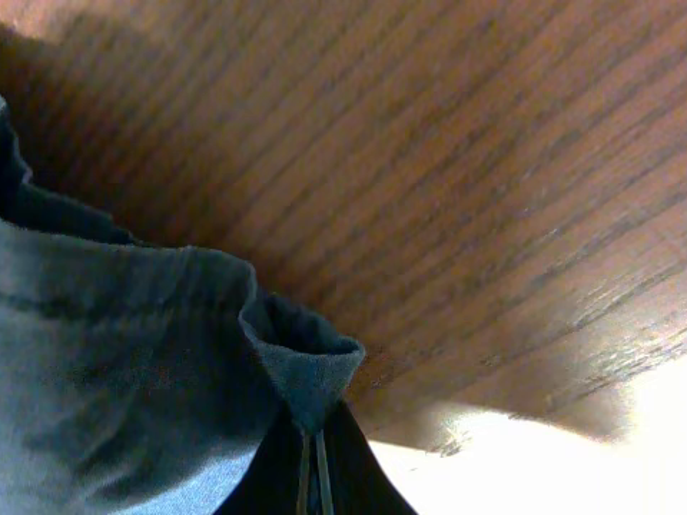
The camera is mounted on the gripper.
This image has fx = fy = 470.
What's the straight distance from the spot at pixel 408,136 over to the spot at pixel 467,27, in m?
I get 0.02m.

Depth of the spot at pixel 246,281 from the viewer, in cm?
9cm or so.

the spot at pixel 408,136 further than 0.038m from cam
Yep.

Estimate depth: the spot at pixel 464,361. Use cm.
It's roughly 9cm from the lens.

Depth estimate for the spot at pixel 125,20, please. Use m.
It's roughly 0.08m from the lens.

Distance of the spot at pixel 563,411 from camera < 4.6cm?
Nope.

